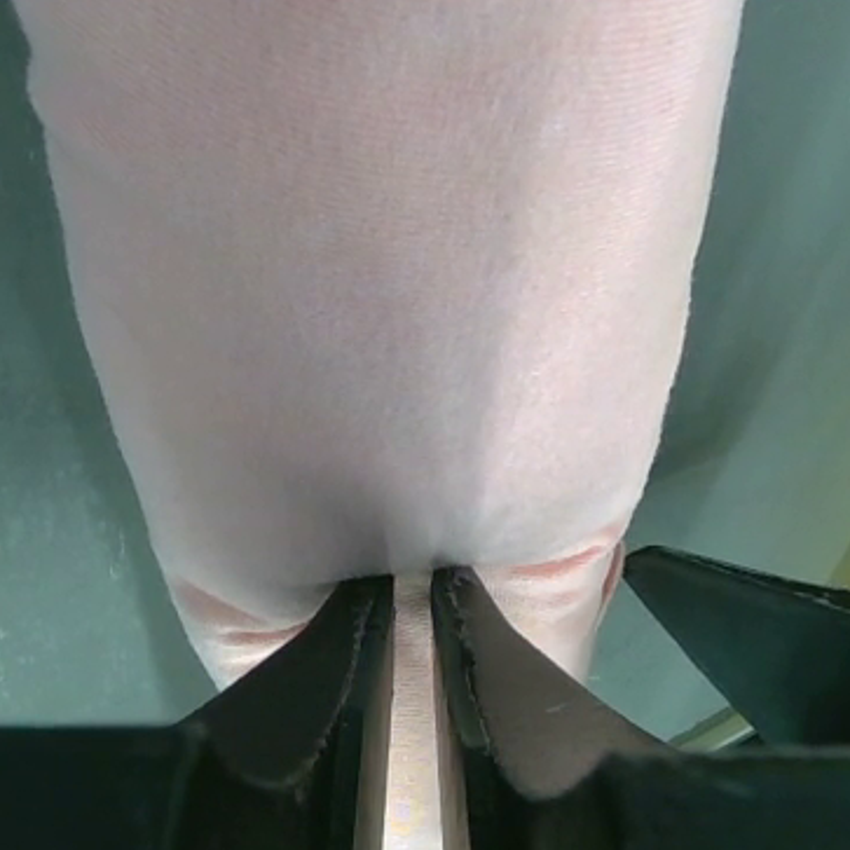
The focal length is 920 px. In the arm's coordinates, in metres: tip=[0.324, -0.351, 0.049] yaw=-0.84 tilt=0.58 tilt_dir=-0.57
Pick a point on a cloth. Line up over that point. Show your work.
Cloth: pixel (382, 141)
Where the gripper would land: (409, 571)
Gap right in the image: about -0.006 m
Gap up in the image: about 0.075 m
Image right, in the arm's axes = (cos(yaw), sin(yaw)) = (cos(-0.84), sin(-0.84)) = (0.667, -0.745)
Image up, in the arm's axes = (-sin(yaw), cos(yaw)) = (0.745, 0.667)
Move = gap right * image right + gap up * image up = -0.006 * (0.667, -0.745) + 0.075 * (0.745, 0.667) = (0.052, 0.054) m
New position = tip + move = (0.324, -0.351) + (0.052, 0.054) = (0.376, -0.297) m
Distance to move = sqrt(0.052^2 + 0.054^2) = 0.075 m
Lined up to begin with (within 0.02 m)? 0.075 >= 0.02, so no
